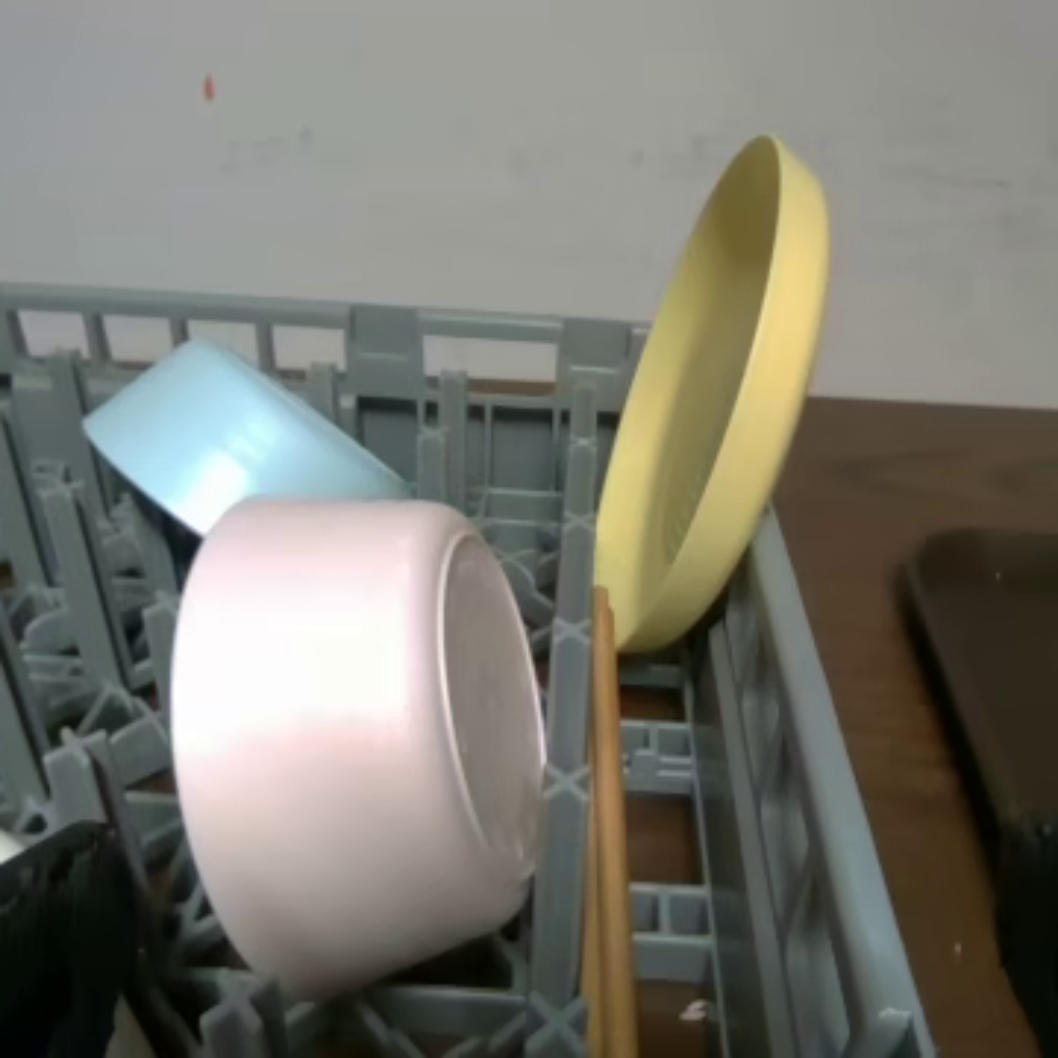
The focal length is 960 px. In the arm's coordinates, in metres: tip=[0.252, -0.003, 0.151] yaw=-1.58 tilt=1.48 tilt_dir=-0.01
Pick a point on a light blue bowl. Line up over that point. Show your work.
Light blue bowl: pixel (213, 439)
Where the gripper would land: below the image
Offset right in the image: about -0.103 m
Offset up in the image: about 0.203 m
Image right, in the arm's axes = (cos(yaw), sin(yaw)) = (cos(-1.58), sin(-1.58)) = (-0.009, -1.000)
Image up, in the arm's axes = (-sin(yaw), cos(yaw)) = (1.000, -0.009)
Move = offset right * image right + offset up * image up = -0.103 * (-0.009, -1.000) + 0.203 * (1.000, -0.009) = (0.204, 0.101) m
New position = tip + move = (0.252, -0.003) + (0.204, 0.101) = (0.456, 0.098) m
Length of the move = sqrt(0.204^2 + 0.101^2) = 0.228 m
Already lined up (within 0.02 m)? 0.228 >= 0.02, so no
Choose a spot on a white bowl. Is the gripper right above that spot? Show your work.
White bowl: pixel (357, 718)
Where the gripper would land: below the image
Offset right in the image: about -0.034 m
Offset up in the image: about 0.070 m
Image right, in the arm's axes = (cos(yaw), sin(yaw)) = (cos(-1.58), sin(-1.58)) = (-0.009, -1.000)
Image up, in the arm's axes = (-sin(yaw), cos(yaw)) = (1.000, -0.009)
Move = offset right * image right + offset up * image up = -0.034 * (-0.009, -1.000) + 0.070 * (1.000, -0.009) = (0.070, 0.033) m
New position = tip + move = (0.252, -0.003) + (0.070, 0.033) = (0.322, 0.030) m
Length of the move = sqrt(0.070^2 + 0.033^2) = 0.077 m
Lined up (within 0.02 m)? 0.077 >= 0.02, so no
